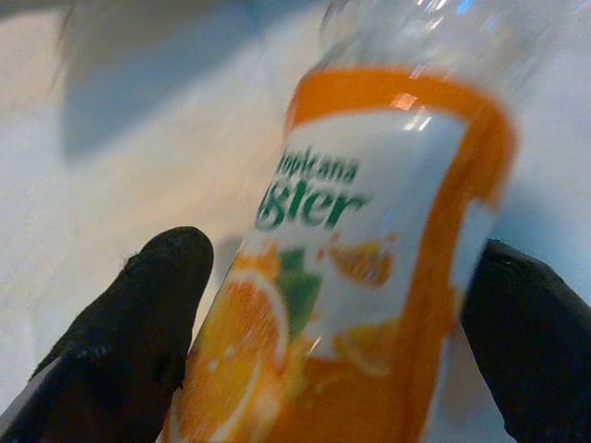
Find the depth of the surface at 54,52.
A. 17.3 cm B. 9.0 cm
A. 17.3 cm

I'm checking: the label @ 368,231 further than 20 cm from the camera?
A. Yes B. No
B. No

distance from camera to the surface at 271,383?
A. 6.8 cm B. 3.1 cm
A. 6.8 cm

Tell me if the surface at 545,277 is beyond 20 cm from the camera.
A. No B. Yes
A. No

